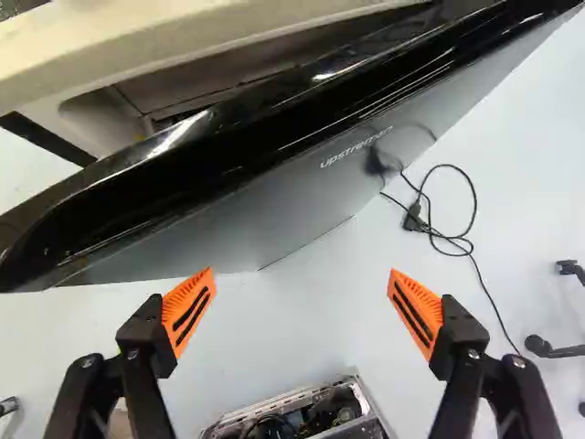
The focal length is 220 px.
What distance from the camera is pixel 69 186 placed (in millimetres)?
115

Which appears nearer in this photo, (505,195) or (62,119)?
(62,119)

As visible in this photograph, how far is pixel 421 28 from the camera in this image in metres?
0.147

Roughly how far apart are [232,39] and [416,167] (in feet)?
3.403

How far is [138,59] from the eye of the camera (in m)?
0.141

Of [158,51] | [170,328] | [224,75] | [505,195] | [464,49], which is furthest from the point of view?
[505,195]

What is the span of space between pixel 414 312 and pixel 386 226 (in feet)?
2.806

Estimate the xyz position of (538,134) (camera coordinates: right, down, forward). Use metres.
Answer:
(1.172, -0.462, 1.041)

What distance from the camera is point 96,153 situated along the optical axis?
201 mm

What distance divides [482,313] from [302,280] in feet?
2.477

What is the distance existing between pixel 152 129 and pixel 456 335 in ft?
1.245

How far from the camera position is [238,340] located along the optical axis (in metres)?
0.825

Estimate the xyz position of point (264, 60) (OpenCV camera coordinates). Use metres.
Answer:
(-0.043, -0.193, 0.250)

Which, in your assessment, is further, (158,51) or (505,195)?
(505,195)

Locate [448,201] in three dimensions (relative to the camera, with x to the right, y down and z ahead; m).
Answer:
(0.655, -0.119, 0.971)

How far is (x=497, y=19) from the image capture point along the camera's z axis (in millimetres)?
161

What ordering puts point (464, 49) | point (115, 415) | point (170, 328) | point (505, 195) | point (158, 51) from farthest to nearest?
point (505, 195) → point (115, 415) → point (464, 49) → point (158, 51) → point (170, 328)

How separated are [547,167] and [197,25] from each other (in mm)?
1532

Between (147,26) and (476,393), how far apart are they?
0.257 metres

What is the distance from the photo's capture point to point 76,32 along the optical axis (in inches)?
4.94

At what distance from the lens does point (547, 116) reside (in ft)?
3.479

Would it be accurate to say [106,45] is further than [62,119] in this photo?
No

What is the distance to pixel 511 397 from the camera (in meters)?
0.093
